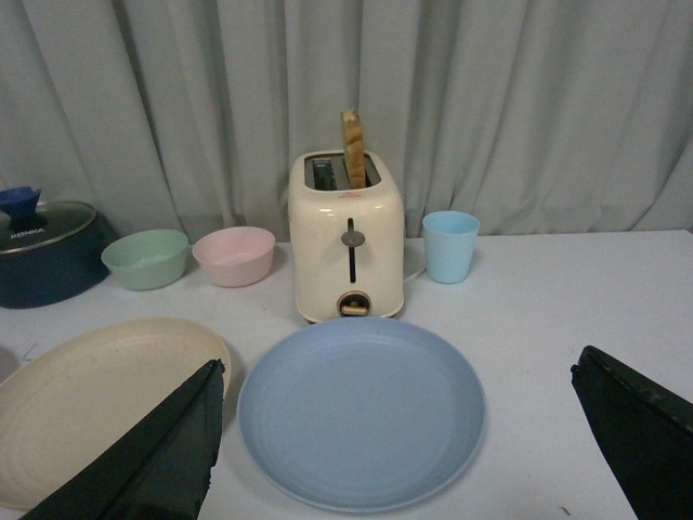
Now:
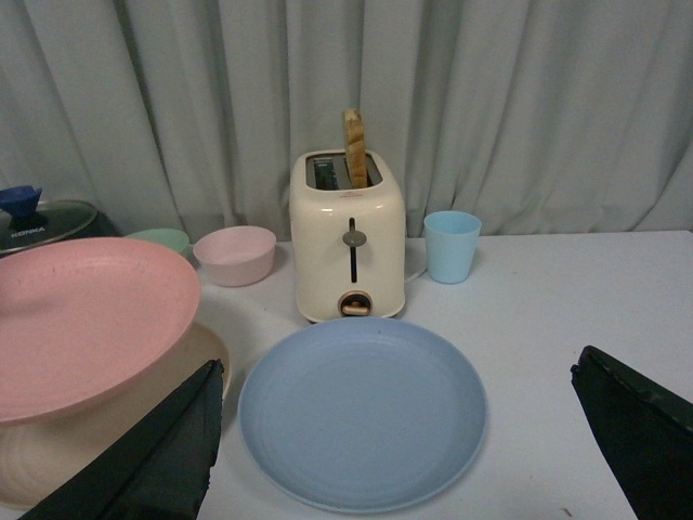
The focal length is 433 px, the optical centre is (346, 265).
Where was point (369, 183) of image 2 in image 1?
[368, 183]
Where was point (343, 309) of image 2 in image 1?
[342, 309]
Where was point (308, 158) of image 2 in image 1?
[306, 159]
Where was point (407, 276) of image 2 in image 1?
[406, 276]
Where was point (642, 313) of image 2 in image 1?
[640, 312]
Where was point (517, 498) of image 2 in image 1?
[515, 497]
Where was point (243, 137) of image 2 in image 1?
[241, 137]
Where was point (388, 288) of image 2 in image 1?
[387, 288]
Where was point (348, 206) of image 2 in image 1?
[346, 206]
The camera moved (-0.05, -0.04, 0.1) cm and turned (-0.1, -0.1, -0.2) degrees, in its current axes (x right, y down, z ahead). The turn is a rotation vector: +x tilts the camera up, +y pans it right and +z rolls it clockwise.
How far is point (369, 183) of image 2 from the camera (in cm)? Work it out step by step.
Match in image 1: (368, 183)
Lens distortion: small
With the camera's turn undone = (368, 183) rotated by (0.1, 0.1, 0.2) degrees = (369, 182)
Parallax in y = 182 - 183 = -1 px, too small to triangulate
Depth: about 51.9 cm
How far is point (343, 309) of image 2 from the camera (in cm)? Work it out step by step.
Match in image 1: (342, 309)
Lens distortion: small
With the camera's turn undone = (342, 309) rotated by (0.1, 0.1, 0.2) degrees = (343, 308)
Parallax in y = 308 - 309 = -1 px, too small to triangulate
Depth: about 48.7 cm
